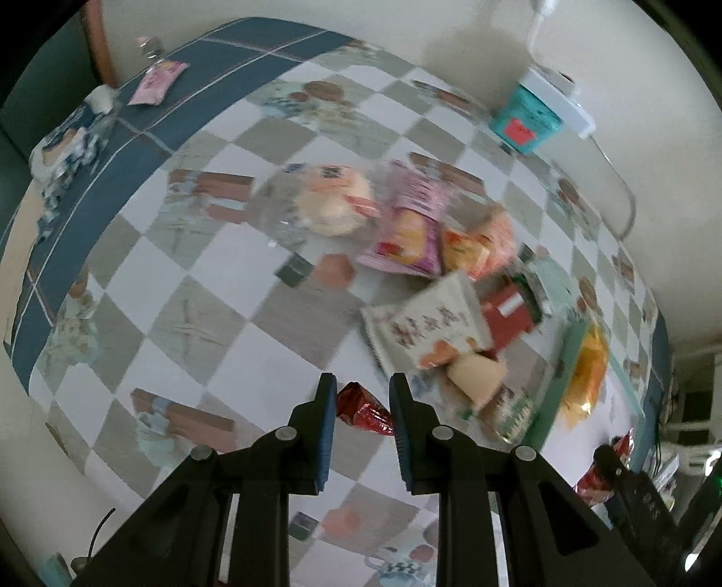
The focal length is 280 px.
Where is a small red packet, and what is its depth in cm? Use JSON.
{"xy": [361, 409], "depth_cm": 12.0}
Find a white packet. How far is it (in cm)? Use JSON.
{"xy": [429, 325], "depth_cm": 19.6}
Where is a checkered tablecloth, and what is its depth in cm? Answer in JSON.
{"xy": [190, 289], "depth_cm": 18.6}
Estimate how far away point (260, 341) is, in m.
0.19
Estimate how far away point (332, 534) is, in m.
0.17
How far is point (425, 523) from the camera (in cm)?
18.7
